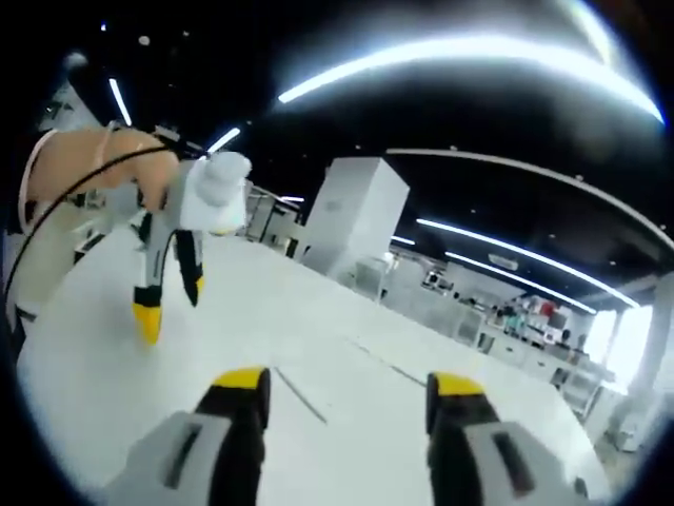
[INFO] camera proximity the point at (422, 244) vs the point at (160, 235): The point at (160, 235).
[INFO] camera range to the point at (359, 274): 10.9 ft.
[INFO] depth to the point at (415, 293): 4.0 ft.
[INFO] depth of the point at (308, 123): 10.4 ft.
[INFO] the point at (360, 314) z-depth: 2.4 ft.
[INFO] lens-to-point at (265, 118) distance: 10.4 ft.
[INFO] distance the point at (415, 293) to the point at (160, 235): 4.0 ft.
